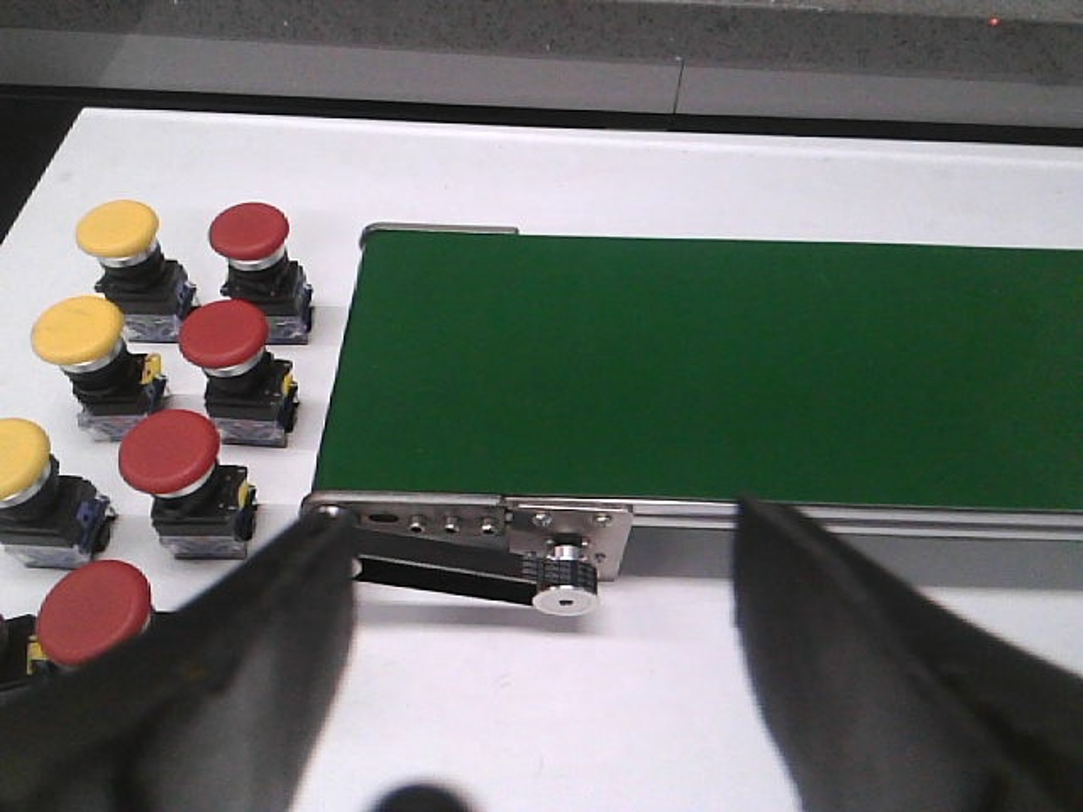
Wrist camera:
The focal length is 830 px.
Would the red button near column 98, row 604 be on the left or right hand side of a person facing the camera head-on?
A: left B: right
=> B
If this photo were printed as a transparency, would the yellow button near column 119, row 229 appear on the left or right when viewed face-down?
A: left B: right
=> B
